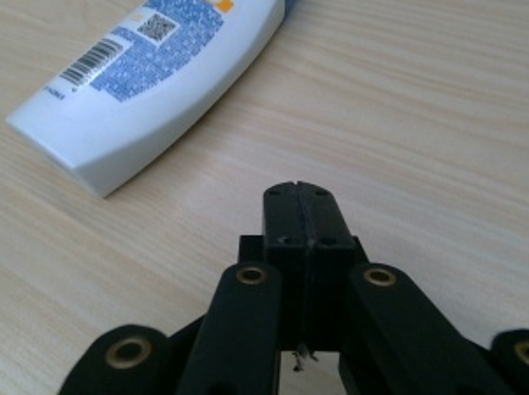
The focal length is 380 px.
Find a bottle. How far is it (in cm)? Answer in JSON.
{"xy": [129, 97], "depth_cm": 15.2}
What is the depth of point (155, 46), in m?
0.16
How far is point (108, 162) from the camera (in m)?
0.15
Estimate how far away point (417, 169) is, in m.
0.16
